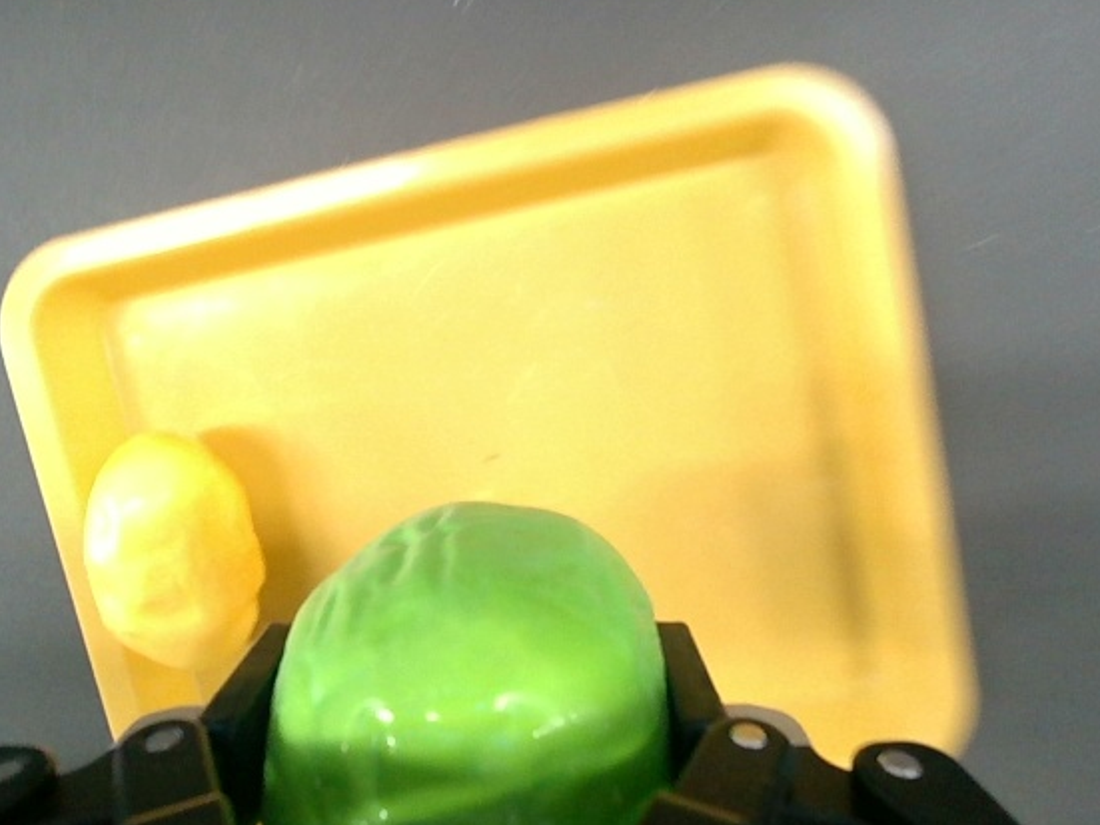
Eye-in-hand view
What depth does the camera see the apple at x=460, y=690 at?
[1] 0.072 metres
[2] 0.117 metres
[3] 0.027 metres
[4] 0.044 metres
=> 2
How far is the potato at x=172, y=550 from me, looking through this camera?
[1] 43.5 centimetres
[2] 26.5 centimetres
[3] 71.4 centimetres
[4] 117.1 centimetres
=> 2
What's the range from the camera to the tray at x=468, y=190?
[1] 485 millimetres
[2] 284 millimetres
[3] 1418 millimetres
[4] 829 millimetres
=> 2
